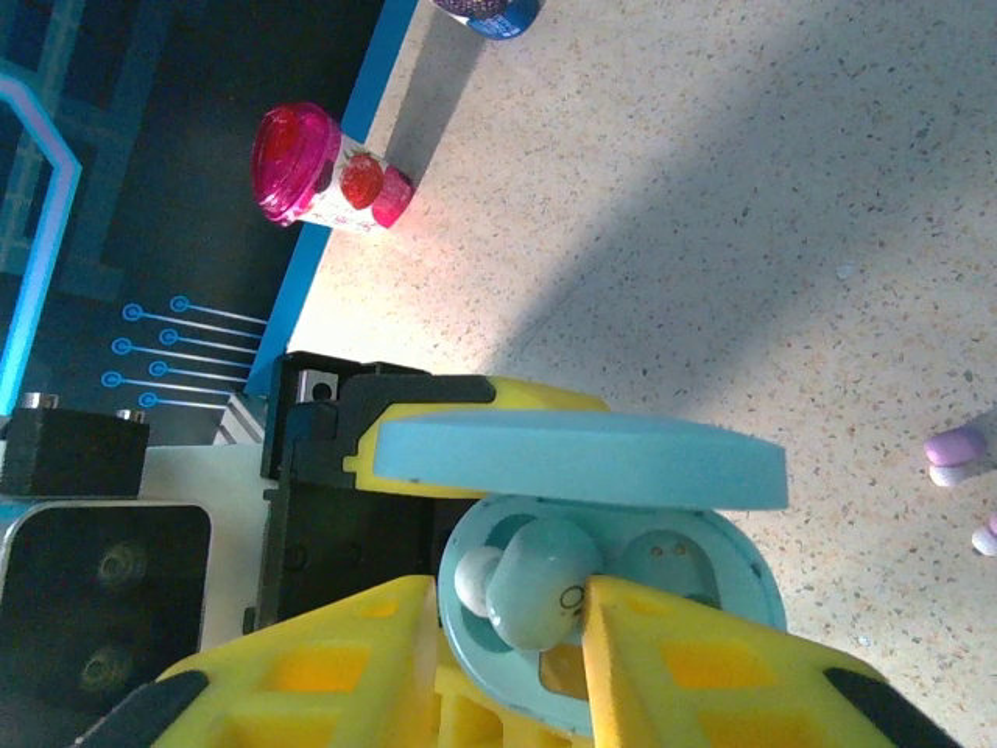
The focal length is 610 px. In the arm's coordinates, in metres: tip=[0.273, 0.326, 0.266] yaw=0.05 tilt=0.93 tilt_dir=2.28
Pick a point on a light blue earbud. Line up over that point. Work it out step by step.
Light blue earbud: at (538, 585)
Spot straight below the gripper: (509, 606)
Error right in the image ≈ 0.005 m
Error up in the image ≈ 0.004 m
Image right, in the arm's axes = (cos(yaw), sin(yaw)) = (cos(0.05), sin(0.05)) = (0.999, 0.050)
Image up, in the arm's axes = (-sin(yaw), cos(yaw)) = (-0.050, 0.999)
Move = error right × image right + error up × image up = 0.005 × (0.999, 0.050) + 0.004 × (-0.050, 0.999) = (0.005, 0.004) m
New position = tip + move = (0.273, 0.326) + (0.005, 0.004) = (0.278, 0.330) m
Length of the move = √(0.005² + 0.004²) = 0.006 m
Already lined up (within 0.02 m)? 0.006 < 0.02, so yes
